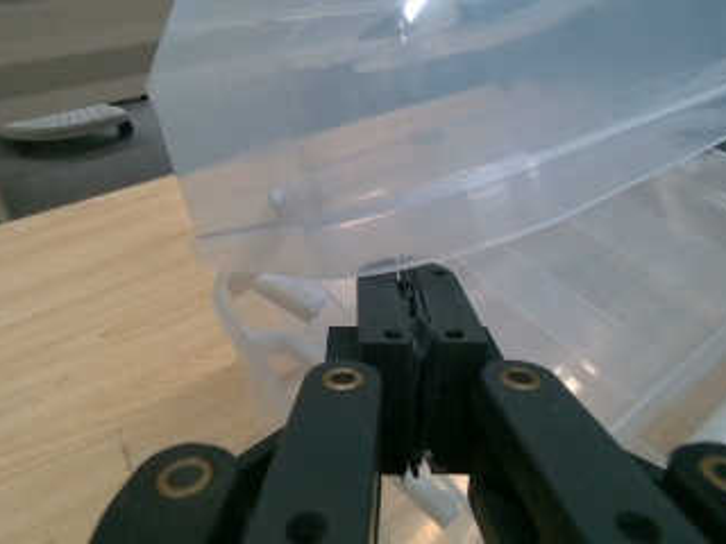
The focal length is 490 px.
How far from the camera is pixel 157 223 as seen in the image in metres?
0.433

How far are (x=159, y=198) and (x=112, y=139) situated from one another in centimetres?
153.3

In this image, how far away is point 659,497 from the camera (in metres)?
0.051

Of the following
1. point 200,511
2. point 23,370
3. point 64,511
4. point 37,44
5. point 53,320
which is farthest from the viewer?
point 37,44

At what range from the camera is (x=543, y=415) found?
2.54 inches

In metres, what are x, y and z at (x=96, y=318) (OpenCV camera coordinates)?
(-0.191, 0.033, 0.346)

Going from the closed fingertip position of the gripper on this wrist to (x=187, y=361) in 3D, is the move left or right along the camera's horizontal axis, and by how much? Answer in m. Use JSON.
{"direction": "left", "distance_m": 0.122}

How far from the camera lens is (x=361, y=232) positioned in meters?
0.112

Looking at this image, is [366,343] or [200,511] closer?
[200,511]

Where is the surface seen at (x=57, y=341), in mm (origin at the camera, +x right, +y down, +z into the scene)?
(-209, 47, 329)

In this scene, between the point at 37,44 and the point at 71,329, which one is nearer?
the point at 71,329

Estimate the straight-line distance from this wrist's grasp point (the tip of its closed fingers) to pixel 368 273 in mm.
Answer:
9

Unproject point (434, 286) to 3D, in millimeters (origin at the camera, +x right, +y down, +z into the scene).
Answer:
(14, 3, 99)

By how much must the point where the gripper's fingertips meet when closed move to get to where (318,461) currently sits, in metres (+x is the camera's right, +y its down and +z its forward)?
(-0.012, 0.015, -0.057)

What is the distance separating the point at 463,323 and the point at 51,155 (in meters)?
1.957

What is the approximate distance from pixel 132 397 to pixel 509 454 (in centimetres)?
29.0

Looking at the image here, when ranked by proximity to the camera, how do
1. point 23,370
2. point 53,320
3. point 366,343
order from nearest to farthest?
point 366,343 → point 23,370 → point 53,320

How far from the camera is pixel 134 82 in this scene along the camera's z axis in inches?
50.25

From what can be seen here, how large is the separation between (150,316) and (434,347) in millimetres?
316

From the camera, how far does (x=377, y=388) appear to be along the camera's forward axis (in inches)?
2.74

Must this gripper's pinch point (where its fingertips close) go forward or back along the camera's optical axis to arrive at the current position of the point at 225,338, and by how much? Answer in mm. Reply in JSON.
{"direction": "forward", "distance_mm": 223}

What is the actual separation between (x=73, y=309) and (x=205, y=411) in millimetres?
141

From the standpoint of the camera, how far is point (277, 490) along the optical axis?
5.2 centimetres

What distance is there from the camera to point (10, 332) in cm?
33.3

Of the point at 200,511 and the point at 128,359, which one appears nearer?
the point at 200,511

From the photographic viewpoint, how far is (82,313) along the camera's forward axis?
34.9cm

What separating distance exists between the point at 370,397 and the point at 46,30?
4.590 feet
